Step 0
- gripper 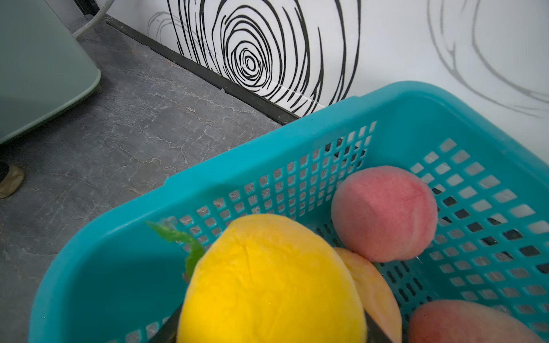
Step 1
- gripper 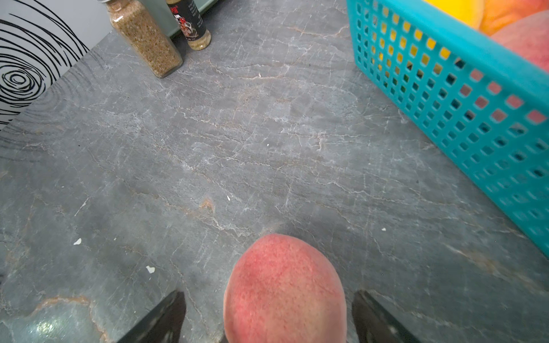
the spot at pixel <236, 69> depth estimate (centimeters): 28.5
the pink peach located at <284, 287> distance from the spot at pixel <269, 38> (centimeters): 31.2
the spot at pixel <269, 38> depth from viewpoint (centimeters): 29.4
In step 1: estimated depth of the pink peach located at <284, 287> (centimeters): 10.3
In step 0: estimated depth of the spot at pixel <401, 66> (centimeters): 19.5
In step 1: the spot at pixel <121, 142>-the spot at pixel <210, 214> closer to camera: spot at pixel <210, 214>
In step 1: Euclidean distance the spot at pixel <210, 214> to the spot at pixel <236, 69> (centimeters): 20.1
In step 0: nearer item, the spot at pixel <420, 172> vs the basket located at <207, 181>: basket located at <207, 181>
